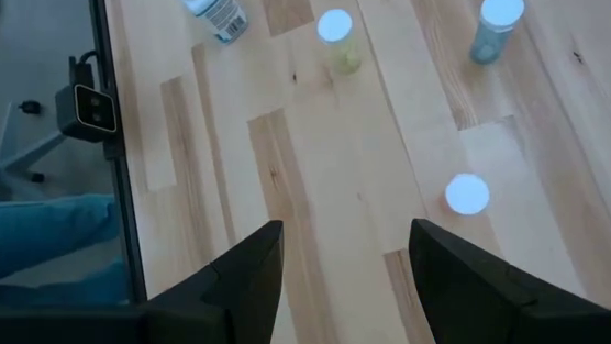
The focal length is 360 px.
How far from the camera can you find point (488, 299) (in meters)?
0.064

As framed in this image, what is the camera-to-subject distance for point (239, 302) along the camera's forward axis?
2.48 inches

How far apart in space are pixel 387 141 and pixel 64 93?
0.310 meters

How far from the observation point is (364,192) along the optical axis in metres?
0.306

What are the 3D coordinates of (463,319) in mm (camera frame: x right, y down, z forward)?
(33, 31, 73)

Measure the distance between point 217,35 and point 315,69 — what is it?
0.105 m

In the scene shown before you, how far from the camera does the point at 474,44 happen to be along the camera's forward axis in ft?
0.920

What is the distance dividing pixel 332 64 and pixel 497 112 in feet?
0.489

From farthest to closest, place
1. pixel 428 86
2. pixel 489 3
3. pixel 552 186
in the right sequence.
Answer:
pixel 428 86, pixel 552 186, pixel 489 3

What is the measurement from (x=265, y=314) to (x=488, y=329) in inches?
1.85

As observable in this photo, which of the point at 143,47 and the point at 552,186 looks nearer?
the point at 552,186

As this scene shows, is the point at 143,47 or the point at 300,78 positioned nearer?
the point at 300,78

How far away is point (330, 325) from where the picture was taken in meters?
0.297

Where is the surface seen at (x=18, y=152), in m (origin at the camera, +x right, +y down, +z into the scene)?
(-1.273, -0.088, 1.601)

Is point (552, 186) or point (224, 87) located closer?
point (552, 186)

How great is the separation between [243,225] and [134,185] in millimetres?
133

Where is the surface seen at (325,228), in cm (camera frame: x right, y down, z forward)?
(1.8, 4.9, 31.2)

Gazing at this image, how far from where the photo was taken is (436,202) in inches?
11.34

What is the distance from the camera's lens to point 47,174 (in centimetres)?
148.1

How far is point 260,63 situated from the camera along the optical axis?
14.01 inches

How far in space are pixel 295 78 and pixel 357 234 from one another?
0.158 m

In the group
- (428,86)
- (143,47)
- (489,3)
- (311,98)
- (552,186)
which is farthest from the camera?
(143,47)

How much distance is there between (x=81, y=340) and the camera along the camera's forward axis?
0.037 meters
